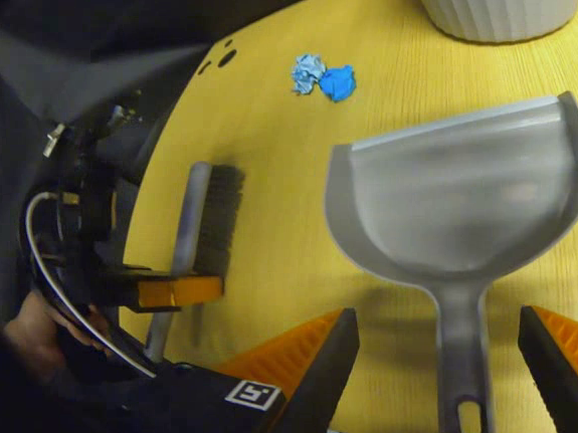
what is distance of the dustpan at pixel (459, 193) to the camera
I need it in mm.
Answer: about 193mm
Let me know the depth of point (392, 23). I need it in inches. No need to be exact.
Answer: about 12in
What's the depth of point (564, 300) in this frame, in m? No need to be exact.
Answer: about 0.13m
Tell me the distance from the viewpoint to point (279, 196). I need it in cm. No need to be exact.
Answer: about 31cm
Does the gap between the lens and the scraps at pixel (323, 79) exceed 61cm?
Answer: nope
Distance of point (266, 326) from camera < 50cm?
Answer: yep
